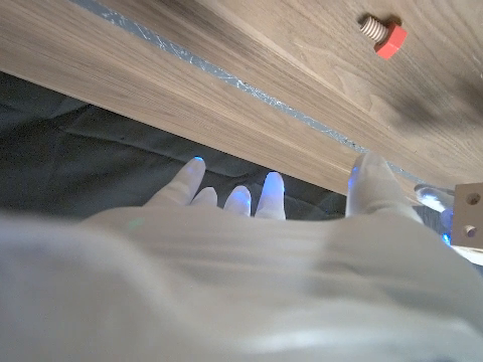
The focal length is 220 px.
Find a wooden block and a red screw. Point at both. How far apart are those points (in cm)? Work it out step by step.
Wooden block: at (481, 201), depth ≈ 20.9 cm
Red screw: at (387, 35), depth ≈ 18.9 cm
Difference in the image plane ≈ 16.5 cm
Depth difference = 20.9 - 18.9 = 2.0 cm
Distance = √(difference in the image plane² + depth difference²) = √(16.5² + 2.0²) = 16.6 cm
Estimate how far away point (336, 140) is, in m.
0.42
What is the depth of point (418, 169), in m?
0.49
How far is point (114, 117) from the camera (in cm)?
45.0
